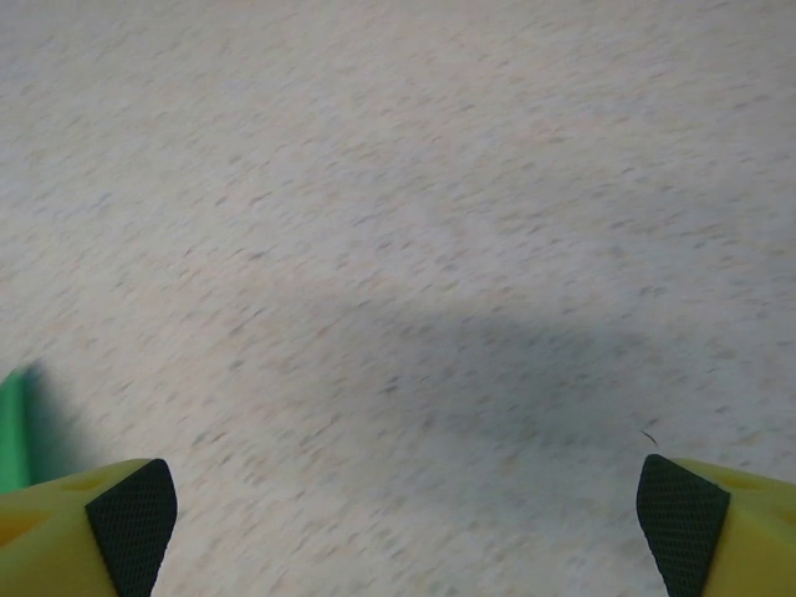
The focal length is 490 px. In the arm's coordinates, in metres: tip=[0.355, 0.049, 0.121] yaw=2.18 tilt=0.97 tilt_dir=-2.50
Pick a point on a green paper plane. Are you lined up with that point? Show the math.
Green paper plane: at (13, 429)
Where the gripper would land if lowered straight down: (421, 531)
Offset right in the image ≈ -0.172 m
Offset up in the image ≈ 0.038 m
Image right, in the arm's axes = (cos(yaw), sin(yaw)) = (cos(2.18), sin(2.18)) = (-0.572, 0.820)
Image up, in the arm's axes = (-sin(yaw), cos(yaw)) = (-0.820, -0.572)
Move = offset right × image right + offset up × image up = -0.172 × (-0.572, 0.820) + 0.038 × (-0.820, -0.572) = (0.067, -0.163) m
Goal = tip + move = (0.355, 0.049) + (0.067, -0.163) = (0.422, -0.114) m
Distance to move = √(0.067² + (-0.163)²) = 0.176 m
Lined up (within 0.02 m)? 0.176 ≥ 0.02, so no
